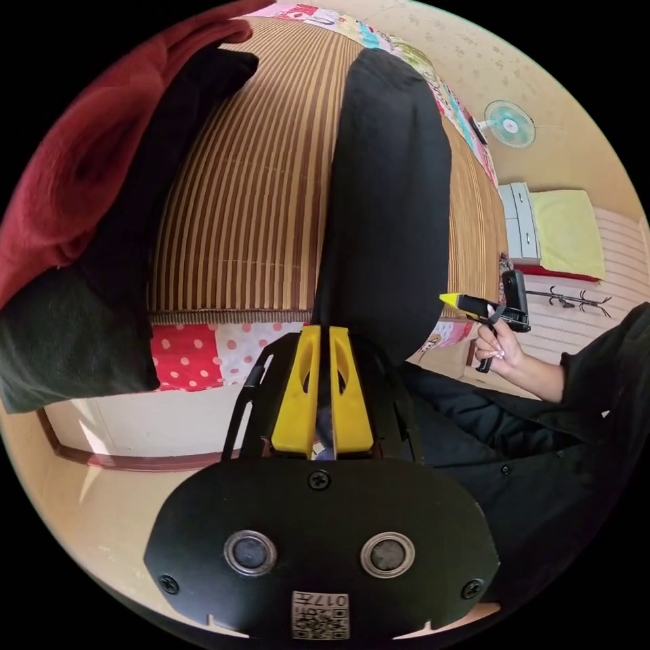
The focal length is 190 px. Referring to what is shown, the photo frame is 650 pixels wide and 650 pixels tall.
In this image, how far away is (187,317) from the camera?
0.158 m

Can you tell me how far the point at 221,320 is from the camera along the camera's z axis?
17.6 cm

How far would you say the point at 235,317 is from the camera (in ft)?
0.602

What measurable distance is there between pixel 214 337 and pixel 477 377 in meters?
3.154

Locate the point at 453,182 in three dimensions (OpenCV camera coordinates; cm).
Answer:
(37.2, -44.5, 38.9)

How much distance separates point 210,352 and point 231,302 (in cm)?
5.9

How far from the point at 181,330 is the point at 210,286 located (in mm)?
55

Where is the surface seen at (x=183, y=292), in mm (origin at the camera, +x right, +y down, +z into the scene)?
(-144, -38, 152)

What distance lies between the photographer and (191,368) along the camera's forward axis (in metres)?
0.179

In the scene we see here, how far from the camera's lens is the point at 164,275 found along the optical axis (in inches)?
5.48

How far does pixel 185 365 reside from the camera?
17.3cm

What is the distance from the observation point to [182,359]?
169 millimetres

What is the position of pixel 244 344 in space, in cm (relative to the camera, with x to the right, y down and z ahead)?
(-9.5, 1.5, 20.0)

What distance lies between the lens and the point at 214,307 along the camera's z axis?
0.558ft

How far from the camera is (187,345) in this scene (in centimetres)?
16.7

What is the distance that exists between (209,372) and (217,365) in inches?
0.53
